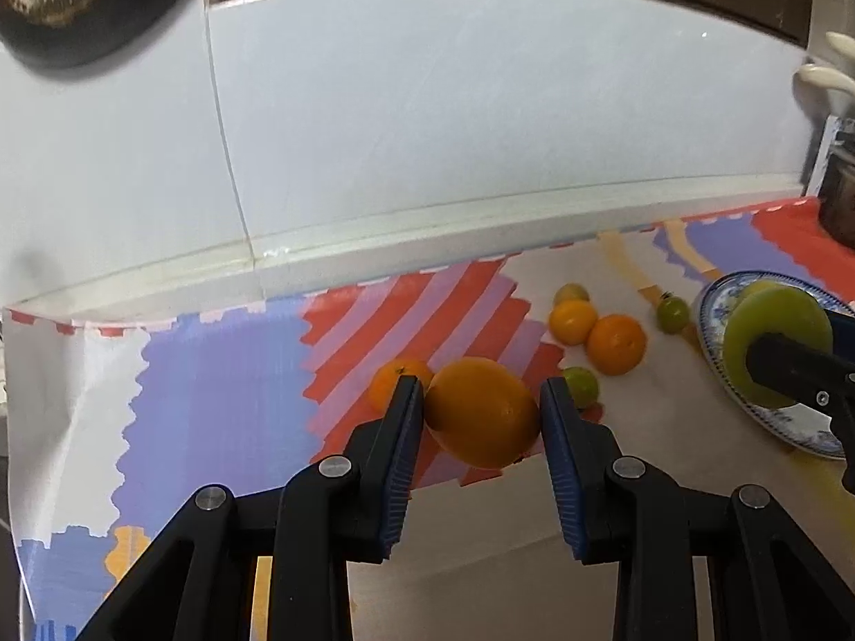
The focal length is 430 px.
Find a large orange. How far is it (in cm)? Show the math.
Location: (480, 410)
Endpoints: (434, 377), (527, 449)
Span in the image = √((527 − 434)² + (449 − 377)²) = 118 px
Physical span ≈ 3.3 cm
Distance from the camera = focal length × physical span ÷ span in the image = 430 × 3.3 ÷ 118 = 12.0 cm
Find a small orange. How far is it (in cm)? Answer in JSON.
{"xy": [615, 345], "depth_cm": 26.2}
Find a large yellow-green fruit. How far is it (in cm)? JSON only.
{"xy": [788, 311], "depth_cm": 13.1}
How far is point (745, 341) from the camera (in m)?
0.139
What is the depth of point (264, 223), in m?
0.303
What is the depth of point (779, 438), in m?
0.223
